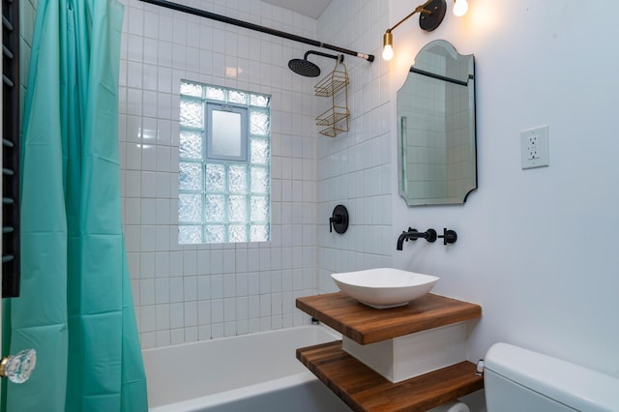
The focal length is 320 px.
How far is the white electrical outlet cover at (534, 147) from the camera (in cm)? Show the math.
Edge pixels: (534, 127), (535, 168)
Actual size ≈ 13.3 cm
Size in pixels = √((535 - 534)² + (168 - 127)²) = 41 px
Distance = focal length × actual size / size in pixels = 320 × 13.3 / 41 = 103.8 cm
